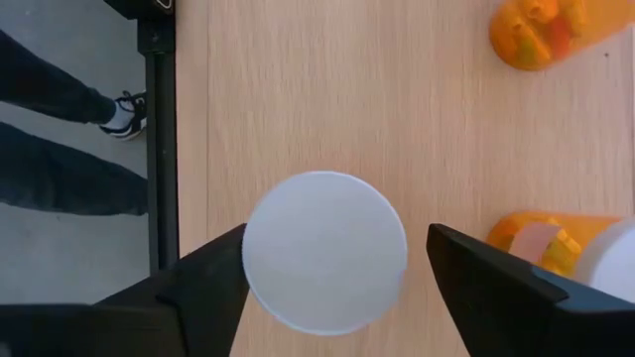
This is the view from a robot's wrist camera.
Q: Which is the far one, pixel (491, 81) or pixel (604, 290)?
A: Farther: pixel (491, 81)
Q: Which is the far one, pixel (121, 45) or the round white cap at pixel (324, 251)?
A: Farther: pixel (121, 45)
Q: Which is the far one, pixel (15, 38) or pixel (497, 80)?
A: Farther: pixel (15, 38)
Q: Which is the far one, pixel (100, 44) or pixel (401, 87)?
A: Farther: pixel (100, 44)
